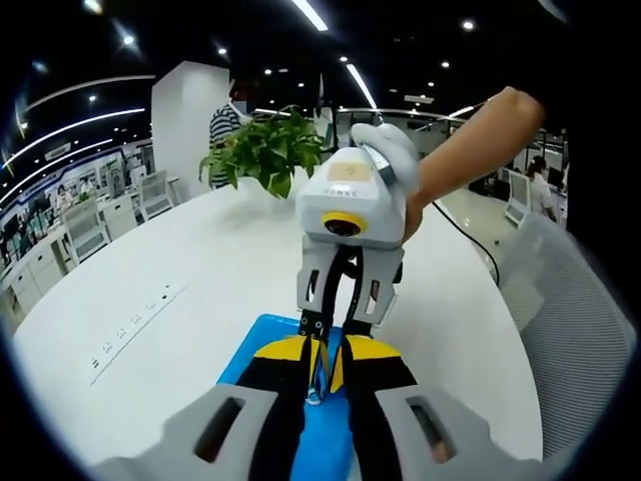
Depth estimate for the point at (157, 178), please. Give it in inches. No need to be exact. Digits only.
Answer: 77
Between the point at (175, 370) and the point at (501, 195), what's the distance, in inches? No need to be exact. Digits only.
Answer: 222
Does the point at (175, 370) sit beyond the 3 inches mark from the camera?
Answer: Yep.
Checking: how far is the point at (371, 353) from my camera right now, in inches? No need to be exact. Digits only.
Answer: 3
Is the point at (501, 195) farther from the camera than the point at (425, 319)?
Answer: Yep.
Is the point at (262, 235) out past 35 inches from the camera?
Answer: Nope.
